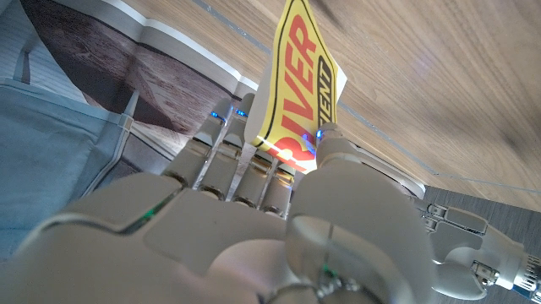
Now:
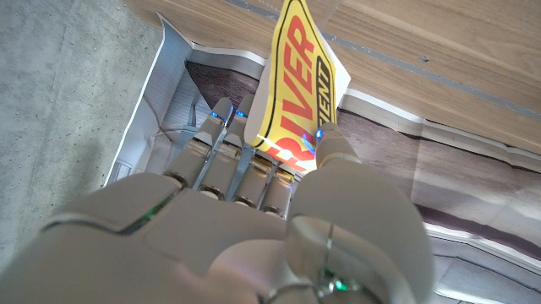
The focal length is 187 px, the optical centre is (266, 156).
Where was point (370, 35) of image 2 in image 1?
[240, 13]
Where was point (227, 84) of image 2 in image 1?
[87, 36]
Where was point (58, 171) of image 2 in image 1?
out of view
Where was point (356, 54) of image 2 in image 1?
[235, 35]
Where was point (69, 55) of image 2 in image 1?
out of view
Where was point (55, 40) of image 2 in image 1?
out of view
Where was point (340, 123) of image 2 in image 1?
hidden
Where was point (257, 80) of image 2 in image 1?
[133, 41]
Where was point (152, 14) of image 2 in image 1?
out of view
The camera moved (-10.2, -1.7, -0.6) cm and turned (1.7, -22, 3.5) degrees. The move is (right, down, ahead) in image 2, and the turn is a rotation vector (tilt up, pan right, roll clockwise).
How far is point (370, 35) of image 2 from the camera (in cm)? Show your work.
Match in image 1: (240, 13)
Lens distortion: small, but non-square pixels can throw off triangulation
Depth by eye ~ 28.6 cm
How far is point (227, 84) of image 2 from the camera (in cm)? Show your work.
Match in image 1: (87, 36)
Lens distortion: small, but non-square pixels can throw off triangulation
Depth by eye ~ 50.4 cm
